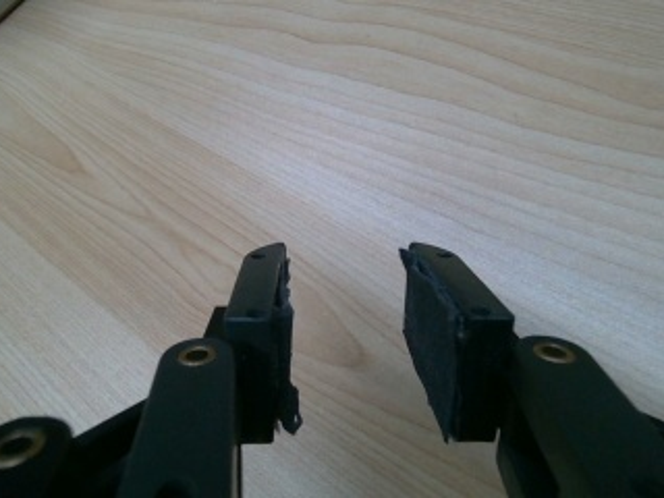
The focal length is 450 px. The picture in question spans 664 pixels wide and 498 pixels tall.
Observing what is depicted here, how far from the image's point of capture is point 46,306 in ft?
0.559

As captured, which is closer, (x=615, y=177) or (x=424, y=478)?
(x=424, y=478)

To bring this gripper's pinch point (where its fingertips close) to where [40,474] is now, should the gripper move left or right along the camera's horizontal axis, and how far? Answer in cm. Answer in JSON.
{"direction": "left", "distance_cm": 3.5}

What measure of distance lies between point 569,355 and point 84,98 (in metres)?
0.241

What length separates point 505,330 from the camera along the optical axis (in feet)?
0.232

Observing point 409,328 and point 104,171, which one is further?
point 104,171

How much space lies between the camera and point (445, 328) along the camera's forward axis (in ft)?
0.251

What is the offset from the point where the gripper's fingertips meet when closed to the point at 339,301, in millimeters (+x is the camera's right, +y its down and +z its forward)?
(-1, 11, 36)

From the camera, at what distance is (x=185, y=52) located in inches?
8.68

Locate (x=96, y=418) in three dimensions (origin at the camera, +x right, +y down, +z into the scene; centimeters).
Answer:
(-7.9, 5.7, 14.6)

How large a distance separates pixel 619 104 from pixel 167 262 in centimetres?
17.1

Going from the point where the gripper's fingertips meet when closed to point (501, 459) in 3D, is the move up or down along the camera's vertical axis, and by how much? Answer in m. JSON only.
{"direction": "down", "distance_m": 0.026}

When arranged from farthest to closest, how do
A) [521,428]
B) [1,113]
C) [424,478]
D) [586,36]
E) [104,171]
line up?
[1,113], [104,171], [586,36], [424,478], [521,428]

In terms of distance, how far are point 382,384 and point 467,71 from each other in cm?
12.5

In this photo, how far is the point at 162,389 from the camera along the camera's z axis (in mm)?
60

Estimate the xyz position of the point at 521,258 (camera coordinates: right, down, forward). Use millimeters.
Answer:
(59, 3, 144)

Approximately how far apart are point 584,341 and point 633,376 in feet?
0.046

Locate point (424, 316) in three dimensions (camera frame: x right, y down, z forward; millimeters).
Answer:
(17, 13, 87)

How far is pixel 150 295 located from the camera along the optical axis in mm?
163

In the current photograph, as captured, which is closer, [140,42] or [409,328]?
[409,328]

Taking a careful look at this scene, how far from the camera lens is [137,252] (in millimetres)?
173

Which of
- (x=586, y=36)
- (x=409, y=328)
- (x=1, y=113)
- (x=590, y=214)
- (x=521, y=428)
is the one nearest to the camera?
(x=521, y=428)

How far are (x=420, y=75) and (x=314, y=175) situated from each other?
0.060 m

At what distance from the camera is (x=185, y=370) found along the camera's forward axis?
6.4 centimetres

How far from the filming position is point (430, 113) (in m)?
0.175

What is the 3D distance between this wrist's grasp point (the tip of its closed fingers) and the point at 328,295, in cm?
3.9

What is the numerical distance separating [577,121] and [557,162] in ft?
0.063
